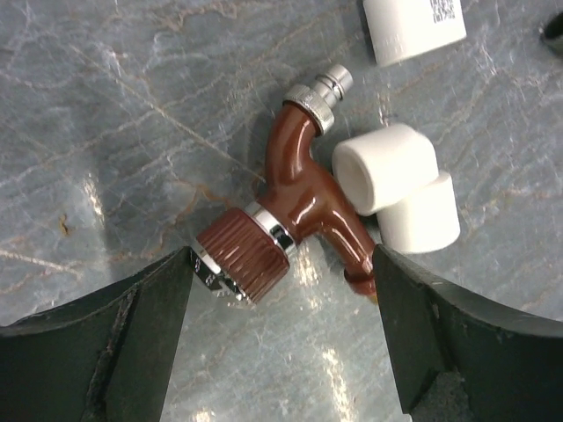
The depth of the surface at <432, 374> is 4 in.
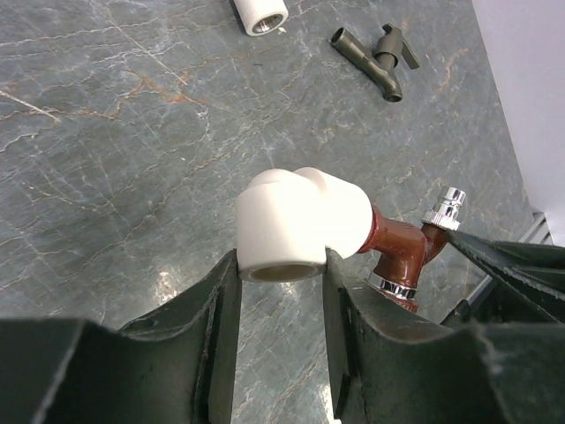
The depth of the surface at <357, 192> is 6 in.
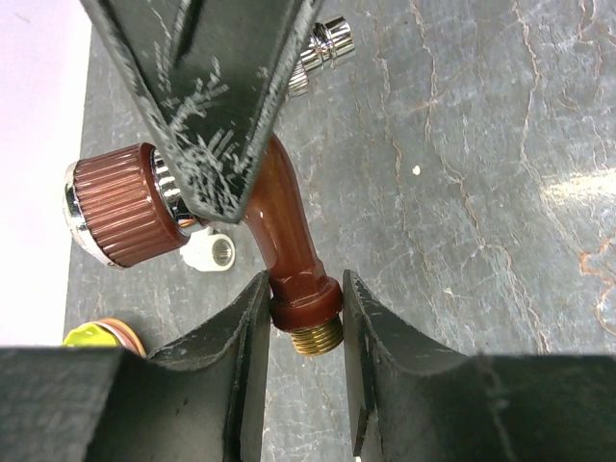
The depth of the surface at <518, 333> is 10 in.
